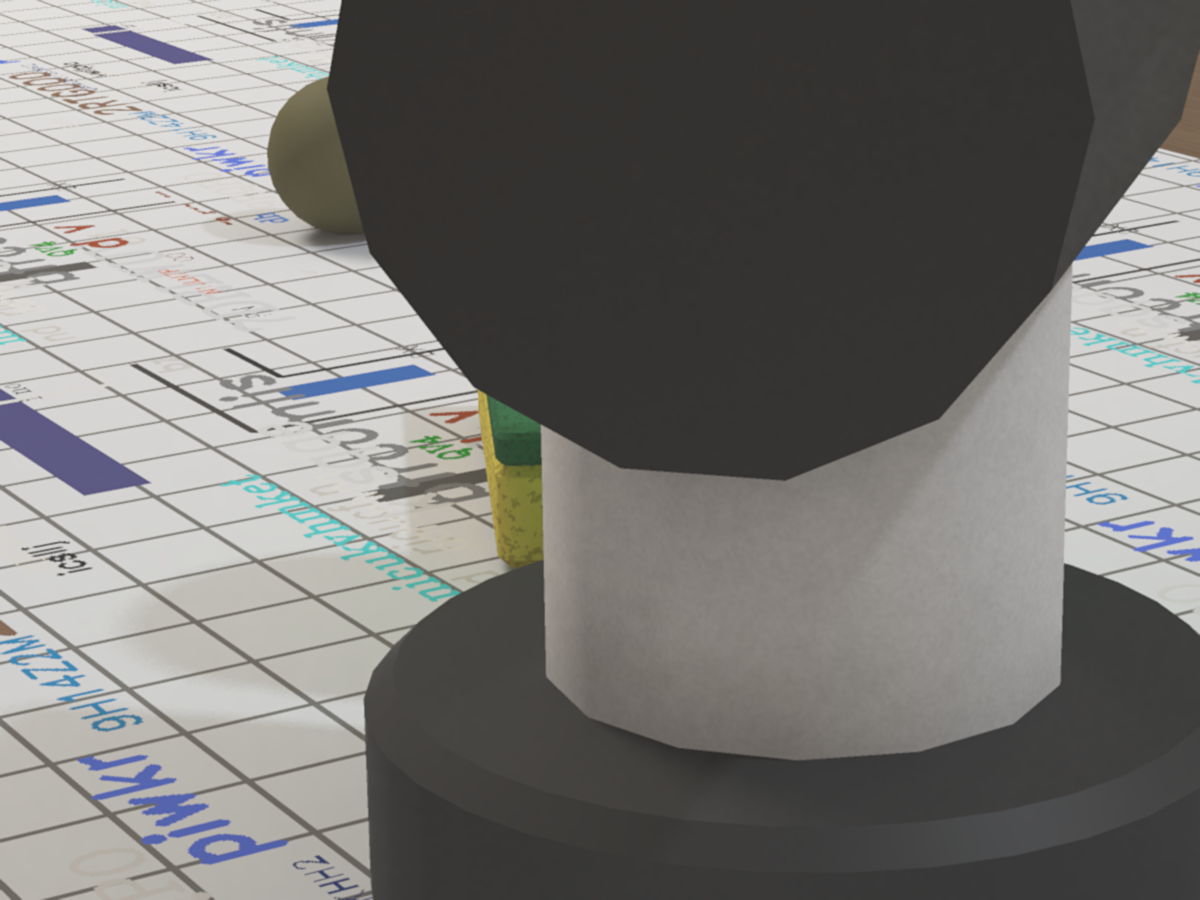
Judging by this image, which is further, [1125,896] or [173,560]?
[173,560]

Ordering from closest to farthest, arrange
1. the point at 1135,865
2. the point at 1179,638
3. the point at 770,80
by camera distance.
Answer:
the point at 770,80, the point at 1135,865, the point at 1179,638

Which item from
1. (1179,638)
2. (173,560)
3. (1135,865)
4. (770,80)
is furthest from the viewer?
(173,560)

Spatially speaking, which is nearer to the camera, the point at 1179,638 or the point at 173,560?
the point at 1179,638

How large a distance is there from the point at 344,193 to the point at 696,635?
1.355 ft

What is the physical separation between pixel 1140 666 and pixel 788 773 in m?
0.06

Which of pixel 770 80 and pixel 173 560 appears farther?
pixel 173 560

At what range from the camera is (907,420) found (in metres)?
0.37

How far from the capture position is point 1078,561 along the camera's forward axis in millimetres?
573

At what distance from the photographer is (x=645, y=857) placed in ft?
1.25

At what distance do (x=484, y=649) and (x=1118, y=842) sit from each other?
94 mm

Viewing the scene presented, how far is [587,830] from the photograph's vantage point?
0.39 metres

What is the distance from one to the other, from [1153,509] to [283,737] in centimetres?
18.4

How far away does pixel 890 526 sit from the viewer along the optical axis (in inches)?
15.46

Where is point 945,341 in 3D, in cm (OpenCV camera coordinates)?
(3.9, -1.2, 36.3)

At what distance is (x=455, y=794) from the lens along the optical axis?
39.9 centimetres

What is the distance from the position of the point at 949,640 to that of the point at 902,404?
0.149ft

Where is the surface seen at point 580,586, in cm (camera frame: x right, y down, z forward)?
(-0.2, 1.7, 41.1)

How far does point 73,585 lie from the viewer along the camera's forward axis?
22.40 inches

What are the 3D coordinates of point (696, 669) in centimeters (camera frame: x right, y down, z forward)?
(1.2, 2.7, 40.1)

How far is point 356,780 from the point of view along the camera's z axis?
0.48 meters

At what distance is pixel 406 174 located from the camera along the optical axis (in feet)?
1.24
